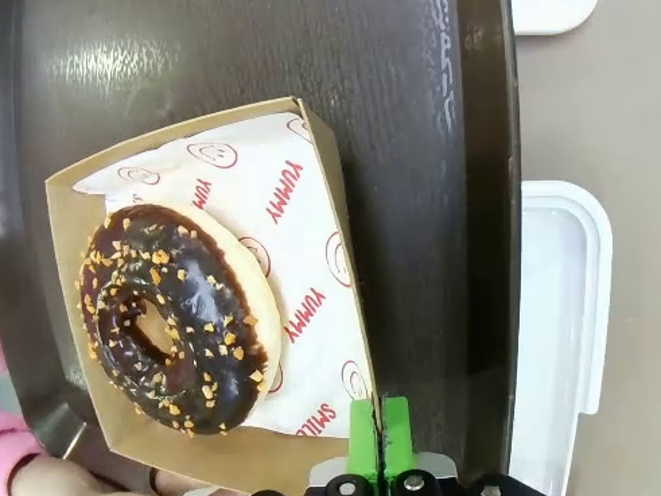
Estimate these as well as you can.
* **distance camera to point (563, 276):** 13.3 in
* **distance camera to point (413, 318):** 6.9 in
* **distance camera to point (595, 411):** 12.8 in
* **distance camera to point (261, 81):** 6.9 in
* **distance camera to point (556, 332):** 13.7 in
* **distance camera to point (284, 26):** 6.6 in
